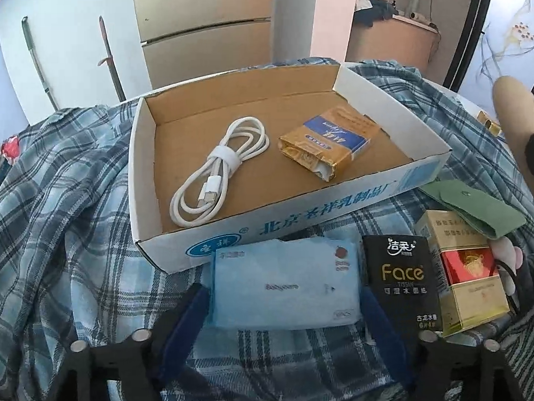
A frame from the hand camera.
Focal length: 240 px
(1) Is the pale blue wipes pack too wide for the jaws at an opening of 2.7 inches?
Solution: No
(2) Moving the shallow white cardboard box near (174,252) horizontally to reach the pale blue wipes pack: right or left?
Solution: right
